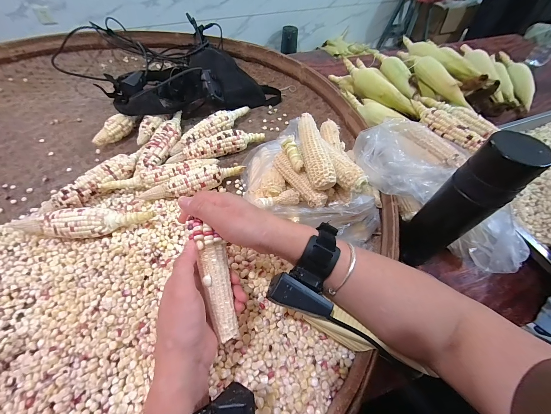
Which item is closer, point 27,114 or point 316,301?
point 316,301

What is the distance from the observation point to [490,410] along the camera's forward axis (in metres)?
0.212

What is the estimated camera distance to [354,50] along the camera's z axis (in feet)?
7.709

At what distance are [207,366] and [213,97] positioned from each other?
22.73 inches

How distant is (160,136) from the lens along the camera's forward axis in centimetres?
52.5

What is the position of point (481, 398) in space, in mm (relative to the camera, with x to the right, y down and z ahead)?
(190, 177, 219)

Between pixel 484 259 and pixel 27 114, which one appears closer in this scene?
pixel 484 259

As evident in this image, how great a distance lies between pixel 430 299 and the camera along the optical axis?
0.246 m

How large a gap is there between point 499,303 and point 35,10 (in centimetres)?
262.7

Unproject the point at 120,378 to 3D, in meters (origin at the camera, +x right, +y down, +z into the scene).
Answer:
(-0.204, 0.226, 0.312)

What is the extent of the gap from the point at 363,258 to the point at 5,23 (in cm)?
265.4

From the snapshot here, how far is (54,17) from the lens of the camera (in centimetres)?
155.2

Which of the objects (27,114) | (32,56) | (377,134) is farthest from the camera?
(32,56)

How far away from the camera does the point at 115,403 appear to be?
29.6 cm

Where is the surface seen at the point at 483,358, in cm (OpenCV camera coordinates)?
(19.5, 14.2, 22.2)

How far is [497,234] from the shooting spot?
328 millimetres

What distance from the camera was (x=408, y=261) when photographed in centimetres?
42.5

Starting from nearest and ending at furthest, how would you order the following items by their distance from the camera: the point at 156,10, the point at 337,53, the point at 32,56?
the point at 32,56
the point at 156,10
the point at 337,53

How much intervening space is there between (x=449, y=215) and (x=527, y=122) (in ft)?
1.994

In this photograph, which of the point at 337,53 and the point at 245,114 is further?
the point at 337,53

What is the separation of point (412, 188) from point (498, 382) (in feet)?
0.809

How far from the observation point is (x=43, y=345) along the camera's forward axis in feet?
1.073

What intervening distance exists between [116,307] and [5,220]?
0.329 m
